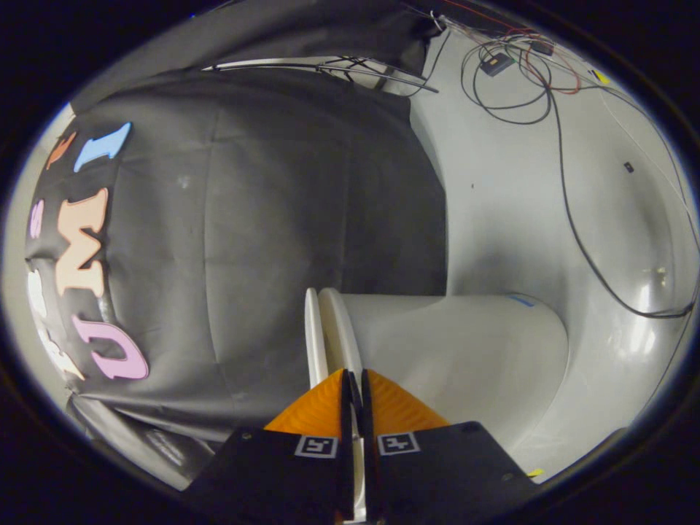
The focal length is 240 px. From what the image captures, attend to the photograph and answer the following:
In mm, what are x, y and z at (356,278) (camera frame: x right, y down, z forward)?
(15, 40, 499)

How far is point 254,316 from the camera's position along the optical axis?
477 millimetres

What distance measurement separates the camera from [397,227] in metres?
0.50

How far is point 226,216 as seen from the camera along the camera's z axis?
17.42 inches

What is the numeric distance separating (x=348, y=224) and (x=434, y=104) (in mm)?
503

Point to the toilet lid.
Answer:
[314, 335]

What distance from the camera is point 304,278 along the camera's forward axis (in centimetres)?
48.1

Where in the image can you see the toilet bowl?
(463, 357)

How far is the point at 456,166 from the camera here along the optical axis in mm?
481

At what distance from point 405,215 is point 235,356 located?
0.56m

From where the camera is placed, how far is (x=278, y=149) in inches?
17.43

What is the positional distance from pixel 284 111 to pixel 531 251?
620mm

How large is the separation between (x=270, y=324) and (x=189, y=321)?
219mm

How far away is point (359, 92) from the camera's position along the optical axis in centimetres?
48.3

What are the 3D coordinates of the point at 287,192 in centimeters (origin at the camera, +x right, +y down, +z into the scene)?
(-13.0, -16.6, 45.7)

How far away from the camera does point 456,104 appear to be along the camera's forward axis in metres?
0.41
